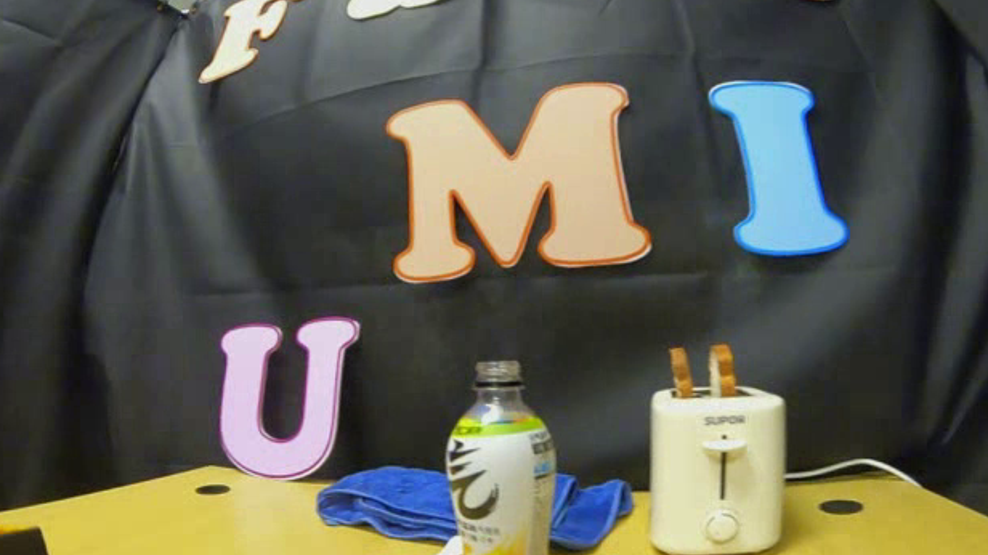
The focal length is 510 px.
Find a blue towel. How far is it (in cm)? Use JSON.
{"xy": [392, 499], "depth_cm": 57.1}
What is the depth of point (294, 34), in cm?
80.1
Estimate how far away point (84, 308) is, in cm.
75.6
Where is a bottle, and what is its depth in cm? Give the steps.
Pixel: (498, 456)
Opposite edges: (454, 506), (552, 506)
Size in the image = 552 - 454 = 98 px
Physical size ≈ 5.6 cm
Distance from the camera = focal length · physical size / size in the image = 510 · 5.6 / 98 = 29.1 cm
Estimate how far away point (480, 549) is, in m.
0.283
